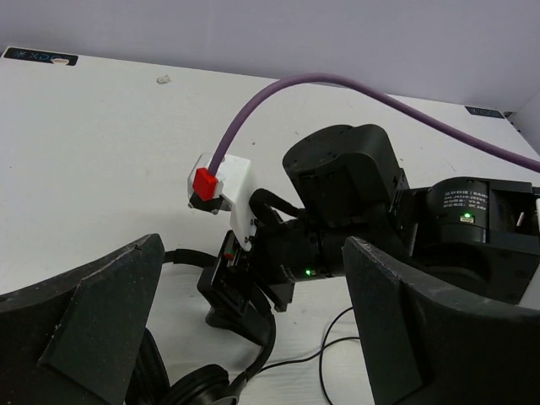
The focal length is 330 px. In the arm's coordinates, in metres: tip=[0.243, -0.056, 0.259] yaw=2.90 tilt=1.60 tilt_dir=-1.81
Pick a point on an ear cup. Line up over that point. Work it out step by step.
Ear cup: pixel (198, 390)
Where the gripper would land: (206, 365)
Offset right in the picture ~ -0.005 m
Offset up in the picture ~ -0.022 m
Picture right, in the arm's axes = (cos(yaw), sin(yaw)) = (cos(2.90), sin(2.90)) = (-0.971, 0.239)
Picture up, in the arm's axes = (-sin(yaw), cos(yaw)) = (-0.239, -0.971)
Move = offset right * picture right + offset up * picture up = -0.005 * (-0.971, 0.239) + (-0.022) * (-0.239, -0.971) = (0.010, 0.020) m
Goal = tip + move = (0.243, -0.056) + (0.010, 0.020) = (0.253, -0.036) m
Length of the move = sqrt(0.010**2 + 0.020**2) = 0.022 m
Lined up before moving (within 0.02 m)? 0.022 >= 0.02, so no
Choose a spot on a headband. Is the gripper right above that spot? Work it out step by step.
Headband: pixel (267, 346)
Where the gripper would land: (206, 365)
Offset right in the picture ~ 0.060 m
Offset up in the picture ~ 0.026 m
Picture right, in the arm's axes = (cos(yaw), sin(yaw)) = (cos(2.90), sin(2.90)) = (-0.971, 0.239)
Picture up, in the arm's axes = (-sin(yaw), cos(yaw)) = (-0.239, -0.971)
Move = offset right * picture right + offset up * picture up = 0.060 * (-0.971, 0.239) + 0.026 * (-0.239, -0.971) = (-0.064, -0.011) m
Goal = tip + move = (0.243, -0.056) + (-0.064, -0.011) = (0.179, -0.067) m
Length of the move = sqrt((-0.064)**2 + (-0.011)**2) = 0.065 m
Lined up (within 0.02 m)? 0.065 >= 0.02, so no
